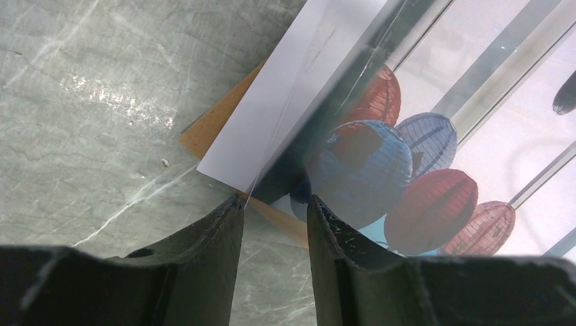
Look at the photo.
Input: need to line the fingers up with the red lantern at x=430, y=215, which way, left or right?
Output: Right.
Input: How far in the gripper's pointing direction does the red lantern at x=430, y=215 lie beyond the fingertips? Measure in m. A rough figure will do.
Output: 0.01 m.
